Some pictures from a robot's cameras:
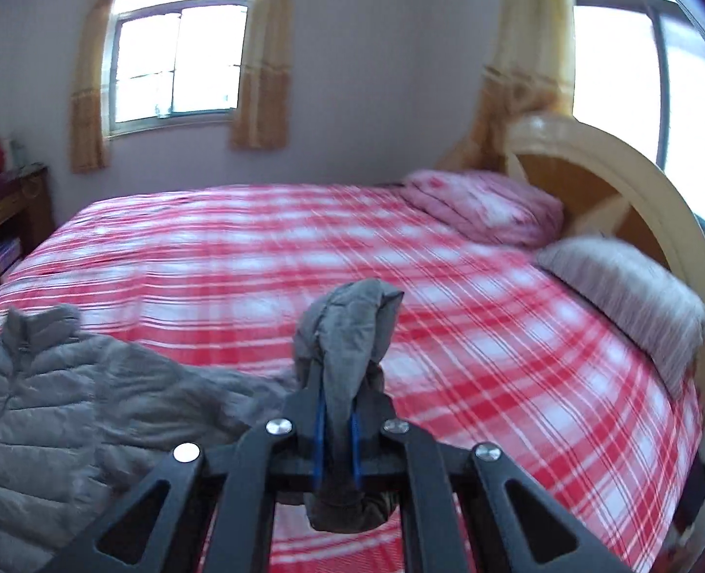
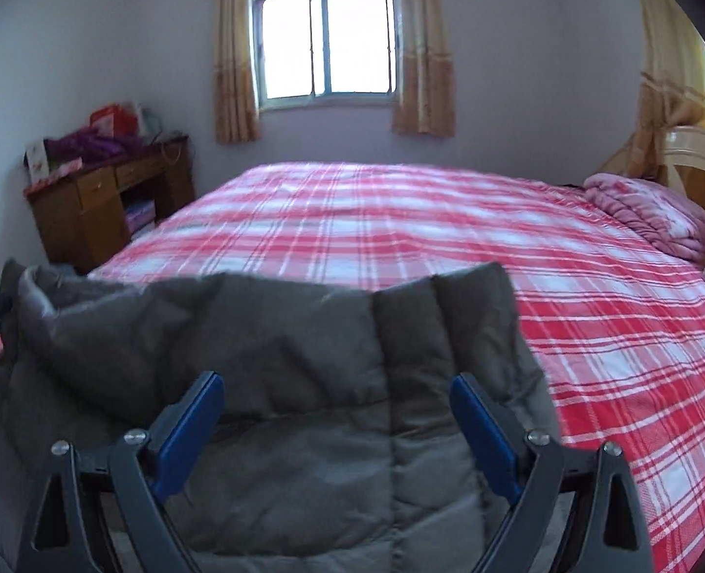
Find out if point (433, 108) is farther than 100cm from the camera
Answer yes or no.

Yes.

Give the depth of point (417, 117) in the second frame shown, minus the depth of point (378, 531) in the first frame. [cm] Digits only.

144.9

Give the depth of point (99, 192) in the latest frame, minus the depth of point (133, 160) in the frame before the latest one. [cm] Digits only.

-45.8

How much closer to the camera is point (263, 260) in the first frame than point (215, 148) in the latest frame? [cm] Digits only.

125.6

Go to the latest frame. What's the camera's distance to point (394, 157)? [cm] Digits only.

188.0

